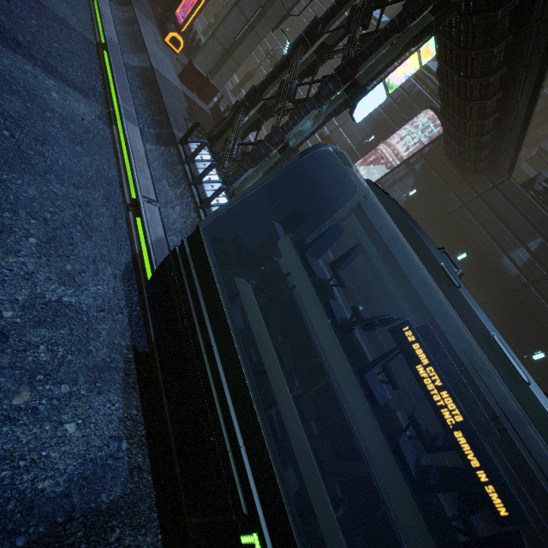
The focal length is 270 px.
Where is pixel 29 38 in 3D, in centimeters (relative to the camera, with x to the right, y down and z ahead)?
(-832, -803, 933)

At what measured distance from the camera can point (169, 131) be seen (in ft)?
38.4

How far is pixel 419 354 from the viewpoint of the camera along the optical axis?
9.84ft

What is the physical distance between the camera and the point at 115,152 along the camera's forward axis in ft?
31.5

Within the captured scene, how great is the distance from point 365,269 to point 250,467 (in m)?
19.0

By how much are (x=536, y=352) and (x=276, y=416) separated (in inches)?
702

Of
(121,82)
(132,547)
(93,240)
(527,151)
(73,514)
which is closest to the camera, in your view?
(73,514)

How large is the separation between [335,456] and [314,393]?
1.24 metres

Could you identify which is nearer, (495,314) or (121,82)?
(121,82)

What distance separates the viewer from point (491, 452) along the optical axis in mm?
15219

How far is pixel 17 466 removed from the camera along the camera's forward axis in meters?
4.07

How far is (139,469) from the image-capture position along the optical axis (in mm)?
5227

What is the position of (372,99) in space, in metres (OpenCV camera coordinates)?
(3.60, -6.40, 10.06)

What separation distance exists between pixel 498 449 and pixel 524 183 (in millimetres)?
15524

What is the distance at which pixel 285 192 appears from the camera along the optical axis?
5023mm

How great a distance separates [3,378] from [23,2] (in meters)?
13.9

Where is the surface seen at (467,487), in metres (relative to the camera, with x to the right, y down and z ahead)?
(2.01, 2.22, 2.85)

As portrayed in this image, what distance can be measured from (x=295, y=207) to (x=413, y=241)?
2.39m

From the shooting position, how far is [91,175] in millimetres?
8219

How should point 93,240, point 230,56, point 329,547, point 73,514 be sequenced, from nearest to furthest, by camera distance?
point 329,547
point 73,514
point 93,240
point 230,56

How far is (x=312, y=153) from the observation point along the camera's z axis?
445cm

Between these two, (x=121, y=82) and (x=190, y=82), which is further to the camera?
(x=190, y=82)

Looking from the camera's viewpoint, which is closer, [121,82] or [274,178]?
[274,178]
